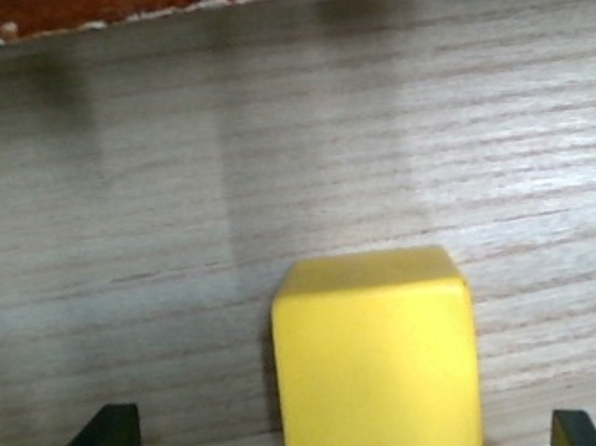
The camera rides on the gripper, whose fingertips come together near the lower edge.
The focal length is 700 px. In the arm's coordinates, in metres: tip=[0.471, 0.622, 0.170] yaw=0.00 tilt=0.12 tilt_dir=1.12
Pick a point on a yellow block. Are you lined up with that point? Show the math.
Yellow block: pixel (376, 351)
Spot straight below the gripper: (352, 406)
Offset right in the image ≈ 0.006 m
Offset up in the image ≈ 0.014 m
Image right, in the arm's axes = (cos(yaw), sin(yaw)) = (cos(0.00), sin(0.00)) = (1.000, 0.000)
Image up, in the arm's axes = (-sin(yaw), cos(yaw)) = (0.000, 1.000)
Move = offset right * image right + offset up * image up = 0.006 * (1.000, 0.000) + 0.014 * (0.000, 1.000) = (0.006, 0.014) m
New position = tip + move = (0.471, 0.622) + (0.006, 0.014) = (0.477, 0.636) m
Length of the move = sqrt(0.006^2 + 0.014^2) = 0.015 m
Lined up (within 0.02 m)? 0.015 < 0.02, so yes
